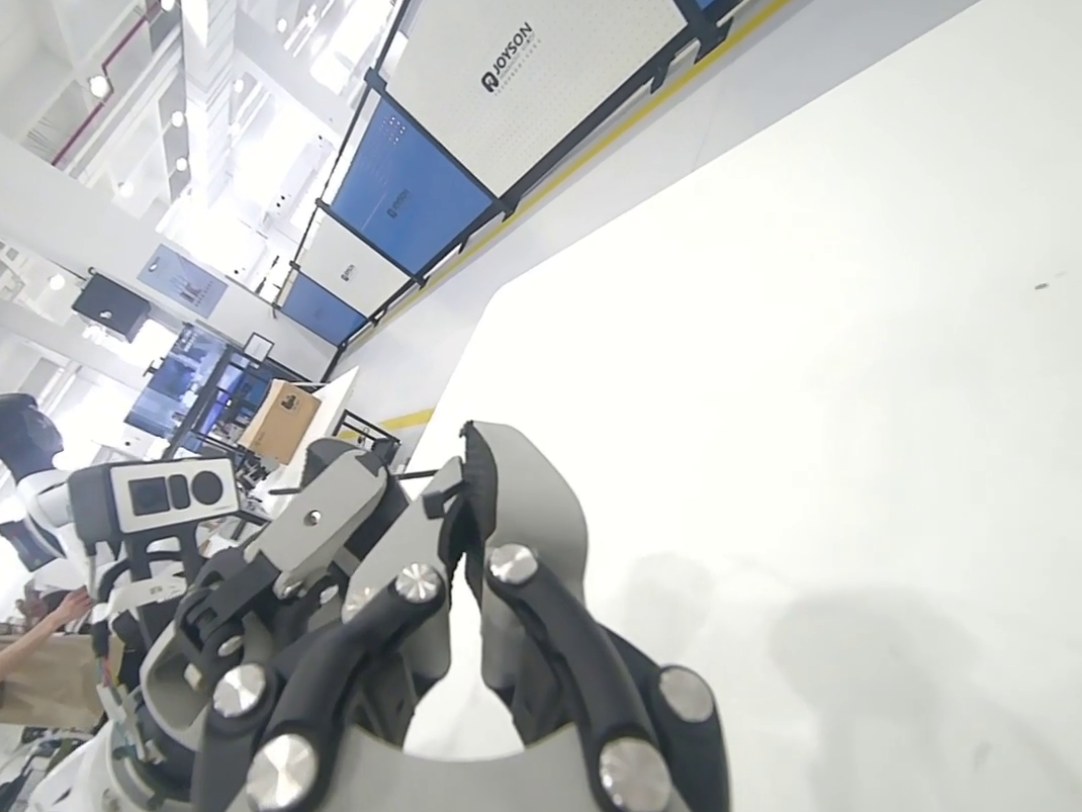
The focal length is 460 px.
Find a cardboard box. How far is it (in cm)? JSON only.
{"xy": [281, 422], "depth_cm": 167.8}
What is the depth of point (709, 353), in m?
0.30
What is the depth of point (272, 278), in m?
5.05
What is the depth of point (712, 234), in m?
0.35
